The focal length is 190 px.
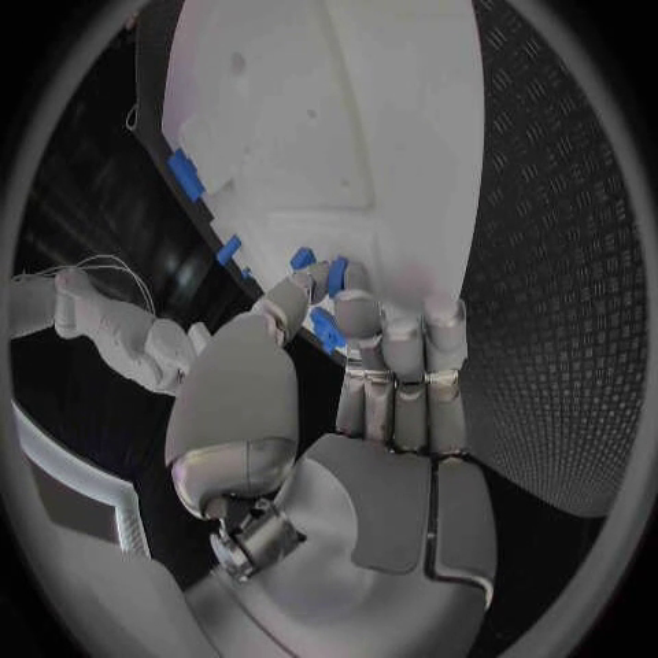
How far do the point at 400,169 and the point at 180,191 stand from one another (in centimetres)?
53.0

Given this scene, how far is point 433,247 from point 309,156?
0.247ft

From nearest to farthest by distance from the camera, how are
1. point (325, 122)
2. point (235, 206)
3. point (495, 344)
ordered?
point (325, 122) < point (495, 344) < point (235, 206)

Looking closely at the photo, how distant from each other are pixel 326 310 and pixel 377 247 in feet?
0.401

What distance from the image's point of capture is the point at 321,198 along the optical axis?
0.317ft

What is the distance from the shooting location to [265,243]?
0.199 metres

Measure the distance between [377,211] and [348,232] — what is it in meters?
0.025

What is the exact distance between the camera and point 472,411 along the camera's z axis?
16.2 centimetres

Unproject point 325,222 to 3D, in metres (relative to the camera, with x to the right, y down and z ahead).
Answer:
(-0.003, -0.058, 0.118)

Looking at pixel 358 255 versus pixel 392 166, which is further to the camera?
pixel 358 255

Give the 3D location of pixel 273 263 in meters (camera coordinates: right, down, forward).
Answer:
(-0.073, -0.068, 0.225)

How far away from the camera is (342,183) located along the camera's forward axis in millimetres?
82

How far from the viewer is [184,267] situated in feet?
1.710

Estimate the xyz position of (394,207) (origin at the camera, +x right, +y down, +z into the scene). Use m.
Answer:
(0.032, -0.049, 0.082)

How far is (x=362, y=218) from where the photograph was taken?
98 mm

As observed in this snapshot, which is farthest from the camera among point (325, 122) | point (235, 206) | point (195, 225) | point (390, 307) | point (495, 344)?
point (195, 225)

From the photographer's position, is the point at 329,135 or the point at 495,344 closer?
the point at 329,135

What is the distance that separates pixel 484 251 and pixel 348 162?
0.072 metres

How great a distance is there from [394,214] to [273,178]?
84 mm

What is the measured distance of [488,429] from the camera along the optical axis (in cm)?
16.0

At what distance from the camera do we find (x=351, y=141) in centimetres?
6.3

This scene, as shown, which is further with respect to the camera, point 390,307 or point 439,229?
point 390,307

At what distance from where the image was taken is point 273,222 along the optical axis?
0.521 ft
